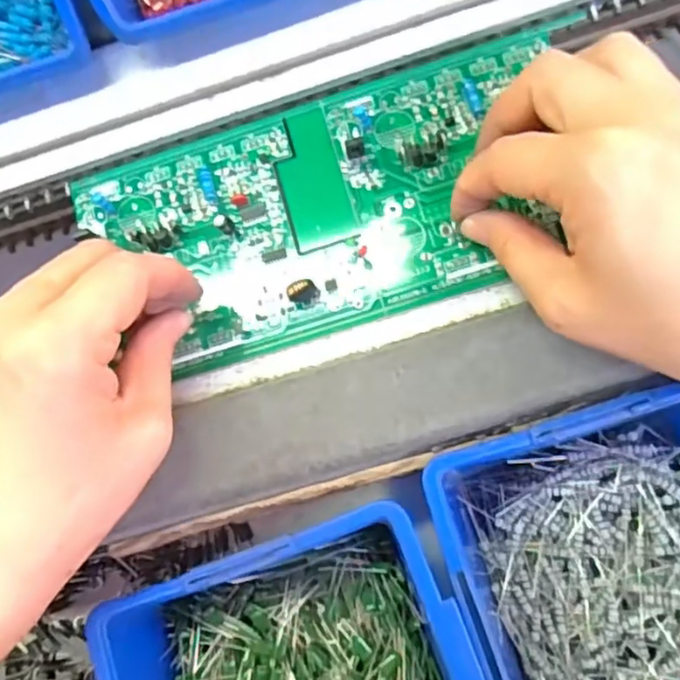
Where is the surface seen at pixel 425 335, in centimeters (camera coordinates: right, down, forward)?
(3.1, -0.2, 23.4)

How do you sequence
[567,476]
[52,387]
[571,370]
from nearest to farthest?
[52,387] → [571,370] → [567,476]

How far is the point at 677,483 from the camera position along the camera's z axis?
241 millimetres

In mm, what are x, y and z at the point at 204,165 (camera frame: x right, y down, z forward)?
(-56, -72, 267)

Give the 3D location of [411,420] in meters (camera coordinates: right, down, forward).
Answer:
(0.025, 0.028, 0.226)

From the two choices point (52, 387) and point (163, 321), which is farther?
point (163, 321)

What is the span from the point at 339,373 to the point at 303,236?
61 millimetres

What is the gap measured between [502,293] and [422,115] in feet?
0.266

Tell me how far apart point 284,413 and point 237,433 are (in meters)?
0.019

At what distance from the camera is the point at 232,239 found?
258 millimetres

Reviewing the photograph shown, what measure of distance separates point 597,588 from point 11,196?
0.285 metres

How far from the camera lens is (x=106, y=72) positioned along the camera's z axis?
270mm

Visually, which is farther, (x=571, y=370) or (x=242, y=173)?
(x=242, y=173)

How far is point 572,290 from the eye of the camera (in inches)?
7.62

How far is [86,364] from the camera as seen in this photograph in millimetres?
184

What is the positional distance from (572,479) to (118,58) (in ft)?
0.820

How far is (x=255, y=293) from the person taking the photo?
0.254m

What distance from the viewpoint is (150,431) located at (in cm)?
20.9

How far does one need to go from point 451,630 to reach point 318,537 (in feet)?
0.172

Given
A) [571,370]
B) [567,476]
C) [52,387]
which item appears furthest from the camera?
[567,476]

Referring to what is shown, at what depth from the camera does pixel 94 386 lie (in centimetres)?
18.8

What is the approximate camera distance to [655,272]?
6.82 inches
